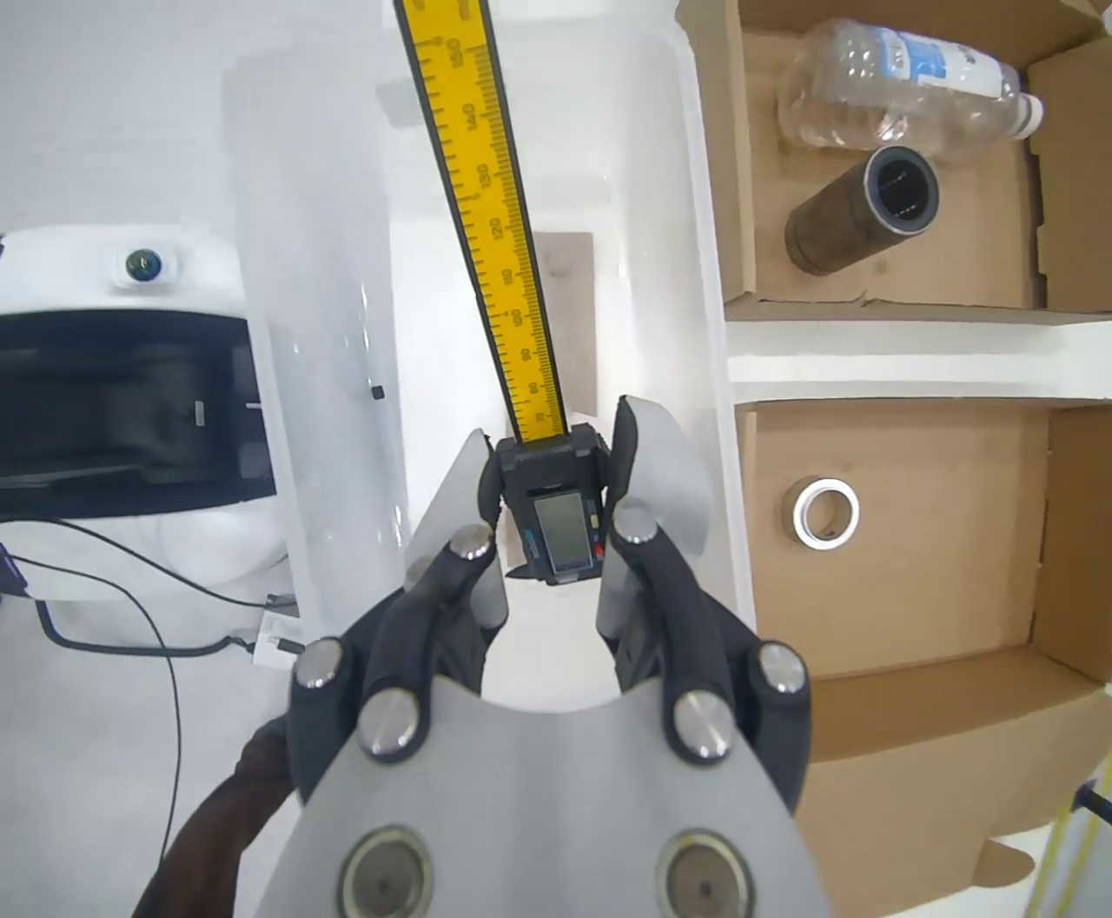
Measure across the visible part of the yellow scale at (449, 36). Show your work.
Real size: about 1.6 cm
Edge pixels: (455, 223), (525, 205)
Size in pixels = sqrt((525 - 455)^2 + (223 - 205)^2) = 72 px
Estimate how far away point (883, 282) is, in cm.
28.1
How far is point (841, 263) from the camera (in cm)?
25.4
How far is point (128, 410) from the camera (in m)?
0.641
